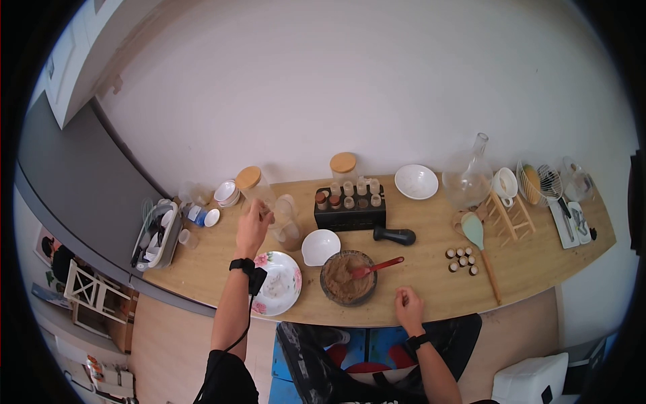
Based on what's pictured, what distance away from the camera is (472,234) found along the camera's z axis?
0.525 meters

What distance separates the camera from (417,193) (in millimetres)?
650

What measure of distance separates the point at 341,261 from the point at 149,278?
93.2cm

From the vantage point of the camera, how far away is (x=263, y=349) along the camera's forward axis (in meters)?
0.997

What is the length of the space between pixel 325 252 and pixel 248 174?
368mm

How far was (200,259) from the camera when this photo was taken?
27.48 inches

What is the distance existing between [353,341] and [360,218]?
71.8 centimetres

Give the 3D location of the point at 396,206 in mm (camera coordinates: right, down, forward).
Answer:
(228, 11, 686)

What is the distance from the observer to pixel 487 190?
0.578 meters

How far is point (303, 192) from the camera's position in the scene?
766 mm

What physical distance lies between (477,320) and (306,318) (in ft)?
1.783

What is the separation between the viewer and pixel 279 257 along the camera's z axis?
1.978 ft

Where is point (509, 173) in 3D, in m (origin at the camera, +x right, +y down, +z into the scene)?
(0.609, -0.101, 0.499)

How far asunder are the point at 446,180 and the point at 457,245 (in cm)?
20.2

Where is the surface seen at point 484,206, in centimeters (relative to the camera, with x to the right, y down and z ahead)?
(53.0, 1.0, 56.7)

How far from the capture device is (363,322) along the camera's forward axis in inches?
18.72

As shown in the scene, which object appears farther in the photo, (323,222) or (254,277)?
(323,222)

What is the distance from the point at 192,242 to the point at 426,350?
3.047 feet

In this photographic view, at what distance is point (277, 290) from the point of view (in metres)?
0.561
